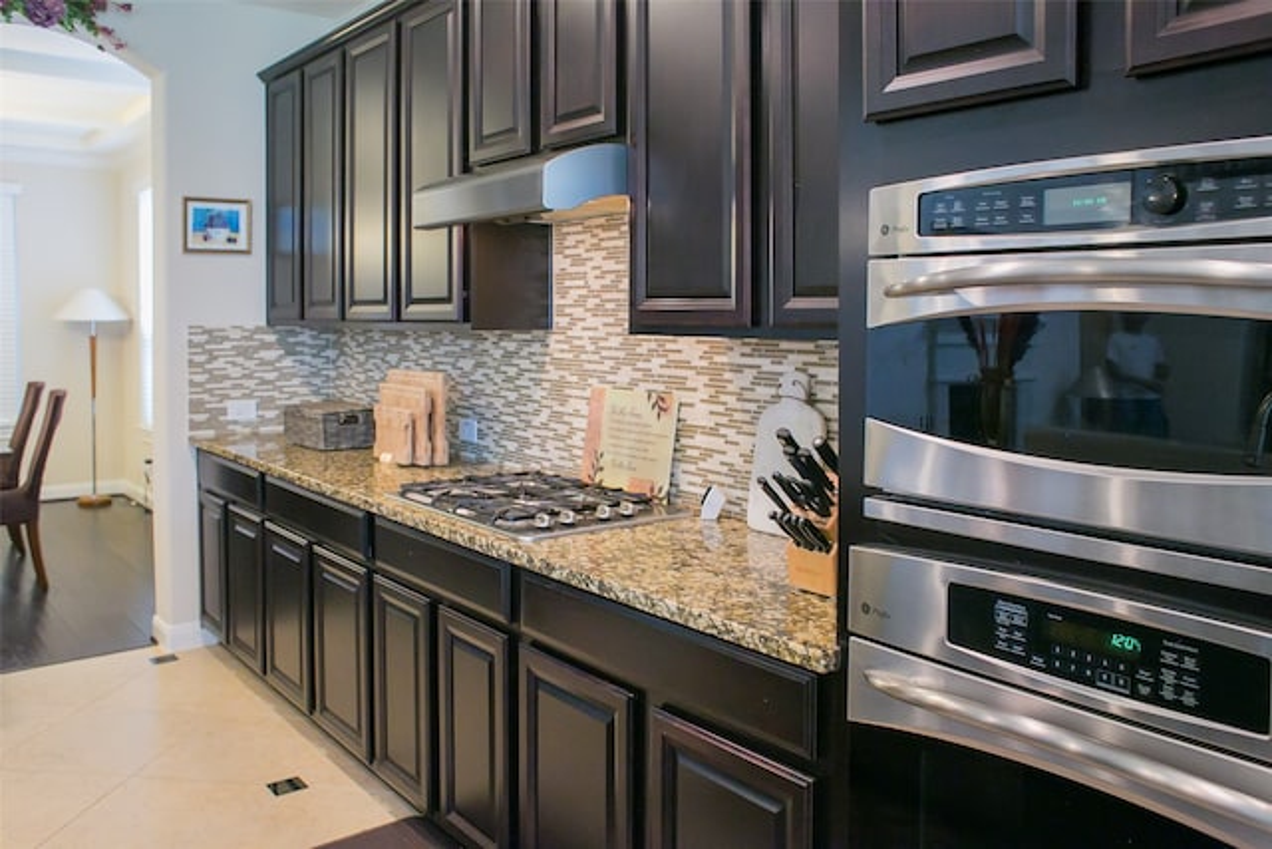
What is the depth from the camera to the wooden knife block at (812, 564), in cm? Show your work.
Edge pixels: (834, 504), (832, 598)
True span across the view ≈ 17.1 cm
Span in pixels = sqrt((834 - 832)^2 + (598 - 504)^2) = 94 px
Focal length ≈ 990 px
Distance = focal length * true span / span in pixels = 990 * 17.1 / 94 = 180.1 cm
